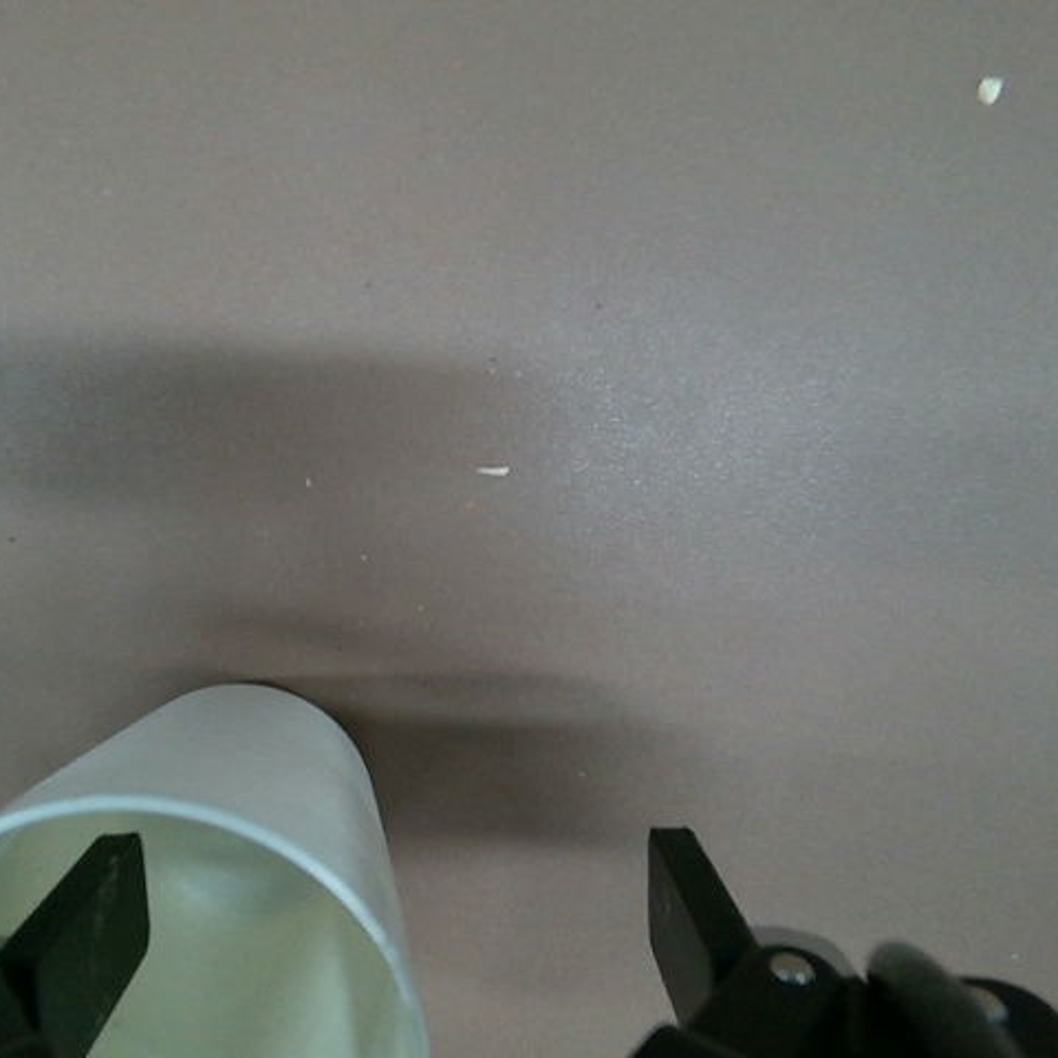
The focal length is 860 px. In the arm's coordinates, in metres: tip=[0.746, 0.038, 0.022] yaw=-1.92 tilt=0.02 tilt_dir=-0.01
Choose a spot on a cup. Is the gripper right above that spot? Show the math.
Cup: pixel (278, 957)
Spot straight below the gripper: (403, 794)
Error right in the picture ≈ -0.026 m
Error up in the picture ≈ -0.031 m
Picture right, in the arm's axes = (cos(yaw), sin(yaw)) = (cos(-1.92), sin(-1.92)) = (-0.342, -0.940)
Picture up, in the arm's axes = (-sin(yaw), cos(yaw)) = (0.940, -0.342)
Move = error right × picture right + error up × picture up = -0.026 × (-0.342, -0.940) + (-0.031) × (0.940, -0.342) = (-0.020, 0.035) m
Goal = tip + move = (0.746, 0.038) + (-0.020, 0.035) = (0.726, 0.073) m
Distance to move = √((-0.020)² + 0.035²) = 0.040 m
Lined up (within 0.02 m)? 0.040 ≥ 0.02, so no
